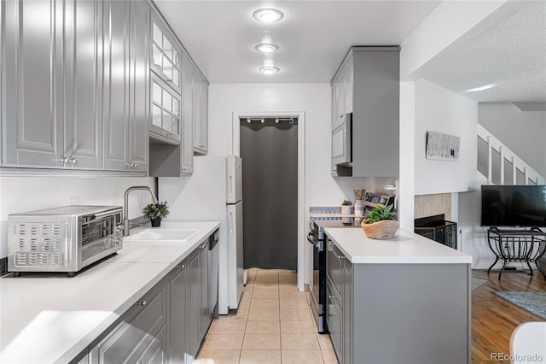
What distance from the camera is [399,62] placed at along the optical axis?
3.01 metres

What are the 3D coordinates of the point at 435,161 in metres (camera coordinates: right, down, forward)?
(2.01, -0.26, 4.18)

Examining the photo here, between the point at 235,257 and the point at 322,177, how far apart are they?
1.45 meters

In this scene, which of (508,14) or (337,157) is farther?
(337,157)

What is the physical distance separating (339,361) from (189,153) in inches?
84.0

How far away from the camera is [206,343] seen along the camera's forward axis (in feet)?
9.22

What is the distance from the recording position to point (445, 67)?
3.59 m

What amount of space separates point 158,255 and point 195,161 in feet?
4.90

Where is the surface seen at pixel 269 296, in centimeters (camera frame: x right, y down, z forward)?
(-4, 133, 392)

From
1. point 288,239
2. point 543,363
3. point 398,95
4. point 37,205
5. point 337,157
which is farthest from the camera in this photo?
point 288,239

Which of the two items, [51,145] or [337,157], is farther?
[337,157]

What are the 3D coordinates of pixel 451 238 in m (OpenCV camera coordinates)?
(2.41, 0.76, 4.57)

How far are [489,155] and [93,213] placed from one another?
5.34 meters

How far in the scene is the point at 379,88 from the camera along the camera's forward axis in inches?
119

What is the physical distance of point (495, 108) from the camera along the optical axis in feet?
18.6

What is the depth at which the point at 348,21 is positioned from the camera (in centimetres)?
247

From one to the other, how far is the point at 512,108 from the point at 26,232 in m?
6.72

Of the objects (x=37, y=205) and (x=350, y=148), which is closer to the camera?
(x=37, y=205)

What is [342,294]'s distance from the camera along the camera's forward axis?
2.27m

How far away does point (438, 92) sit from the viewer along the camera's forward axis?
429 centimetres

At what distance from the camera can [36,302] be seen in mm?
1205

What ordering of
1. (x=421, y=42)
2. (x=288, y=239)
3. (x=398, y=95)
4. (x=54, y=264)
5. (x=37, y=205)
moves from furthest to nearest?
(x=288, y=239), (x=398, y=95), (x=421, y=42), (x=37, y=205), (x=54, y=264)

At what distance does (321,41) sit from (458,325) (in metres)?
2.27
